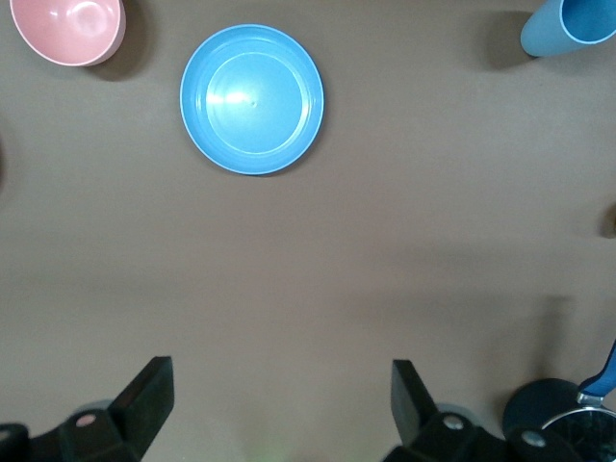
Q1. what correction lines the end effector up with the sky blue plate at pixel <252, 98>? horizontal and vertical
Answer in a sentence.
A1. For the TCP to aim directly at the sky blue plate at pixel <252, 98>, the required in-plane correction is 6.8 centimetres to the left and 20.6 centimetres up.

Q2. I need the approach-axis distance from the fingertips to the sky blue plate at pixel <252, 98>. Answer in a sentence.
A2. The approach depth from the fingertips to the sky blue plate at pixel <252, 98> is about 39.2 centimetres.

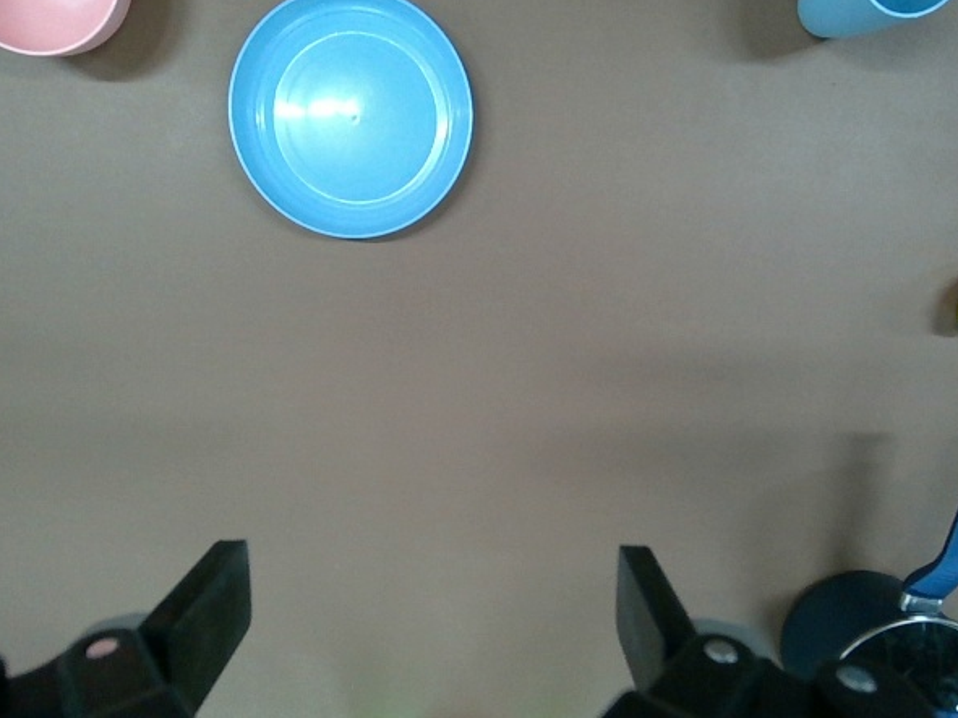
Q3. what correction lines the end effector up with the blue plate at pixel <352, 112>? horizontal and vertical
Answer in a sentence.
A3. For the TCP to aim directly at the blue plate at pixel <352, 112>, the required in-plane correction is 9.4 centimetres to the left and 20.1 centimetres up.

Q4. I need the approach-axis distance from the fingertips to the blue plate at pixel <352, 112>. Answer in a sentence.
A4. The approach depth from the fingertips to the blue plate at pixel <352, 112> is about 39.1 centimetres.

